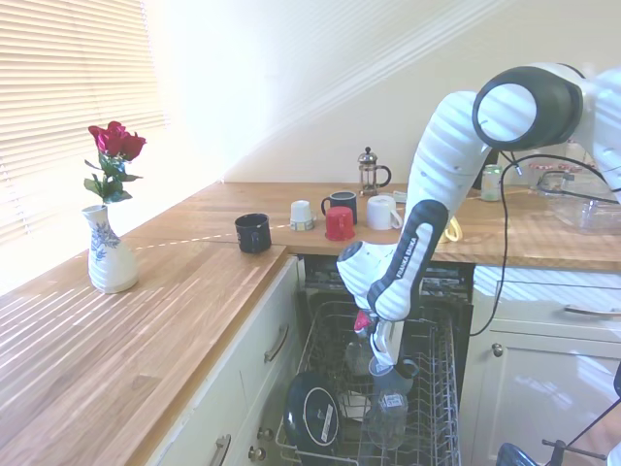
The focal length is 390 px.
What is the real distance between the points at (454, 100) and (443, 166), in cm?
10.0
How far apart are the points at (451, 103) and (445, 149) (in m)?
0.070
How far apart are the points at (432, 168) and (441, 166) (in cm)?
1.6
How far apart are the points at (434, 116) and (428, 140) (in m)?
0.038
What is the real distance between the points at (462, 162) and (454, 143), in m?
0.035
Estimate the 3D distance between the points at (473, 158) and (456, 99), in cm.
9.4
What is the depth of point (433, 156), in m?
0.615
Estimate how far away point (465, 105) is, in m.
0.578
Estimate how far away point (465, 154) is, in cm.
59.6
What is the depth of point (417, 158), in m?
0.643
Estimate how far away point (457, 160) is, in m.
0.602
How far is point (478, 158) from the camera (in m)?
0.608
